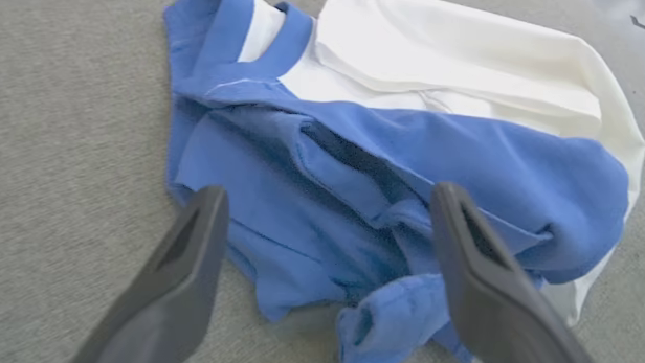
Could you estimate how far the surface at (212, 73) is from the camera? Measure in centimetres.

about 24.1 centimetres

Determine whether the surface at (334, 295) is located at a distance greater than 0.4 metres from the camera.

no

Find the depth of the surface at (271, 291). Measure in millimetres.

about 203 millimetres

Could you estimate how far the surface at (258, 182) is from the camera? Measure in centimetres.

about 21.9 centimetres

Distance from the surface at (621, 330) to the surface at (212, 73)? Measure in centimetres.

about 24.9 centimetres

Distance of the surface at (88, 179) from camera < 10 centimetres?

no

